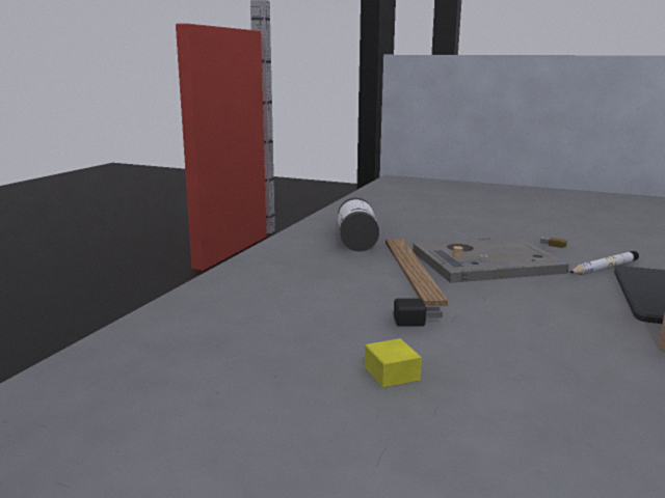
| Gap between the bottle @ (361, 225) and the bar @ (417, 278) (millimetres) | 18 mm |
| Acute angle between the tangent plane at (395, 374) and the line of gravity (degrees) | 0° |
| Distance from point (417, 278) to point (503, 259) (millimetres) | 125 mm |
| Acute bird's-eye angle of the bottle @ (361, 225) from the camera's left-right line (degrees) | 89° |
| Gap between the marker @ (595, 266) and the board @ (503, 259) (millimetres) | 6 mm |
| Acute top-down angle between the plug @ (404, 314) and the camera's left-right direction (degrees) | 3° |
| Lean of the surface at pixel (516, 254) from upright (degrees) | 90° |
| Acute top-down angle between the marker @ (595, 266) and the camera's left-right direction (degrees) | 31° |
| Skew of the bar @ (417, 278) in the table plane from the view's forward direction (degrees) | 5° |
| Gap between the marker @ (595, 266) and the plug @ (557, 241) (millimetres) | 73 mm |
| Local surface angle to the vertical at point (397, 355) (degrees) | 88° |
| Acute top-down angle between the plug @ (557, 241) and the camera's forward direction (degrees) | 60° |
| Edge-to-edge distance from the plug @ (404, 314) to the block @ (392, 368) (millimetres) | 67 mm |
